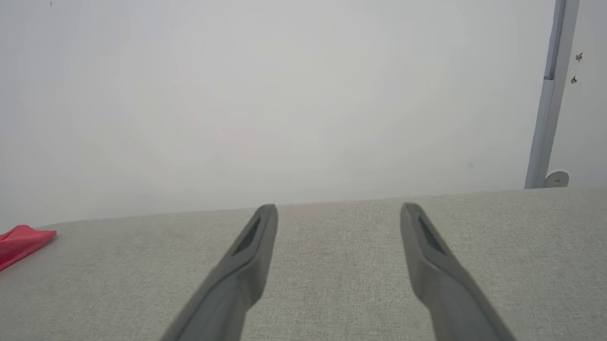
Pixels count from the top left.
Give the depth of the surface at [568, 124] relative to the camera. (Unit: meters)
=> 0.456 m from the camera.
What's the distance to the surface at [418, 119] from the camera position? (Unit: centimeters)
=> It's roughly 46.5 cm from the lens.
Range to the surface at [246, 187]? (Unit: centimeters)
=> 58.1 cm or so.
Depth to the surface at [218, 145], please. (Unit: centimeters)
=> Approximately 54.8 cm.
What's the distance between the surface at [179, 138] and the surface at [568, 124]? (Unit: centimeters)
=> Close to 66.8 cm.
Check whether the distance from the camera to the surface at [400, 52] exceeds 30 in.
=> Nope.
